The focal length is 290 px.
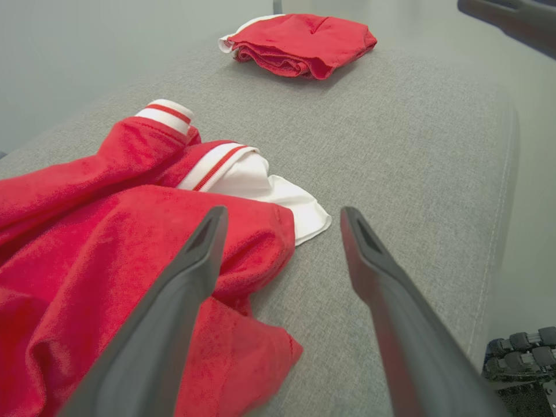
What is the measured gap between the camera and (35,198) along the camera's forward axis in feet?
0.522

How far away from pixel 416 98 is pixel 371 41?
0.379ft

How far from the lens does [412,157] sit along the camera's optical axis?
26.1cm

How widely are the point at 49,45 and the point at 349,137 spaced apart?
2.096 feet

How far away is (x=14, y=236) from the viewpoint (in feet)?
0.533

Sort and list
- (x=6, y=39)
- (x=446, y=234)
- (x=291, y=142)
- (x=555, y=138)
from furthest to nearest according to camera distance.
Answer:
(x=555, y=138)
(x=6, y=39)
(x=291, y=142)
(x=446, y=234)

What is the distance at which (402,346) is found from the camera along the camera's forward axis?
0.065 m

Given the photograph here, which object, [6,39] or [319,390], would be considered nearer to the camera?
[319,390]

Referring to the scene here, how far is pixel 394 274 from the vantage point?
3.12 inches

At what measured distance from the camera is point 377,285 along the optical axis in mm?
79

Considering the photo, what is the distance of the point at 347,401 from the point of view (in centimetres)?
14.9

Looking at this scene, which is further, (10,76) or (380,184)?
(10,76)

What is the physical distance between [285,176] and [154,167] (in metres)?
0.104

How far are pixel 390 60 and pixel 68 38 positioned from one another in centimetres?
63.4

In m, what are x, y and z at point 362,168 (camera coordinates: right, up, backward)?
(0.075, 0.035, -0.251)

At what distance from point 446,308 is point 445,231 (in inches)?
2.36

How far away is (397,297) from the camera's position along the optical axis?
2.91 inches

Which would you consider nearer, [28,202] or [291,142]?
[28,202]

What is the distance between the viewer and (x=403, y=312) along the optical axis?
70mm

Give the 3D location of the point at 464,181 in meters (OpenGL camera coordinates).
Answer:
(0.163, 0.023, -0.247)

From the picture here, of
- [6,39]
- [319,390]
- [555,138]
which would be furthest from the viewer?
[555,138]

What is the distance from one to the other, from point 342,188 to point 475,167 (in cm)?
13.1

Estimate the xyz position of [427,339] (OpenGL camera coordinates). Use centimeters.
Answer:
(3.3, -2.9, -6.3)
